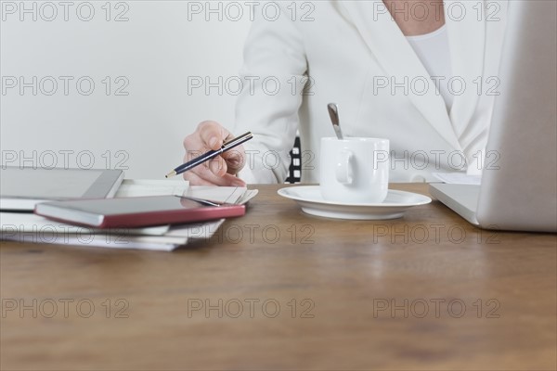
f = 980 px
[request] What is the depth value of the metal spoon (centimeters)?
[reply] 108.1
[request] Camera-to-red notebook range (centimeters)?
[reply] 80.0
[request] i need the depth for the white coffee cup
Use centimeters.
[reply] 100.6
[request] From the camera's viewpoint, is the black pen closer in than the white saucer?
[reply] no
[request] Depth reading at the spot at x=529, y=42 (centimeters)?
[reply] 81.1
[request] Now determine: the spot at x=268, y=317 or the spot at x=511, y=166, which is farther from the camera?
[reply] spot at x=511, y=166
